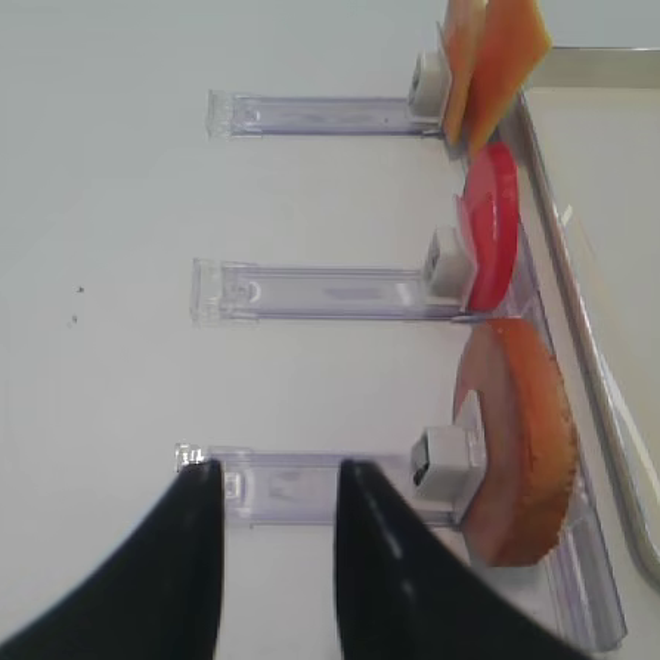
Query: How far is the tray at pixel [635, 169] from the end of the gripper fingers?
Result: 0.371 m
